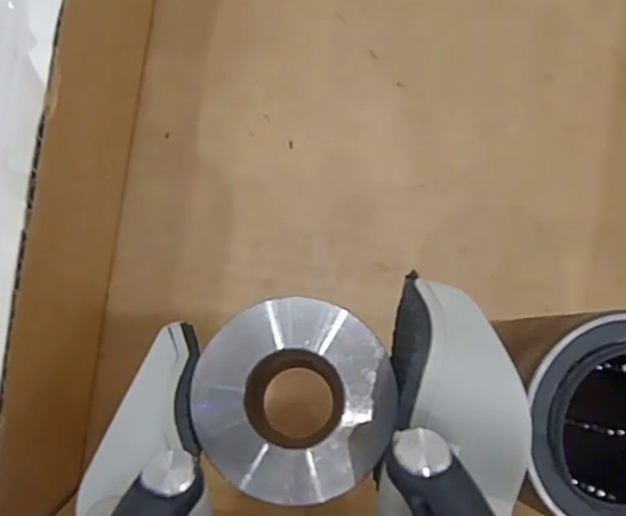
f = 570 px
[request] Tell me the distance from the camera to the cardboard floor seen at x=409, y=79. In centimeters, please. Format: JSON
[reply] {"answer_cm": 19.7}
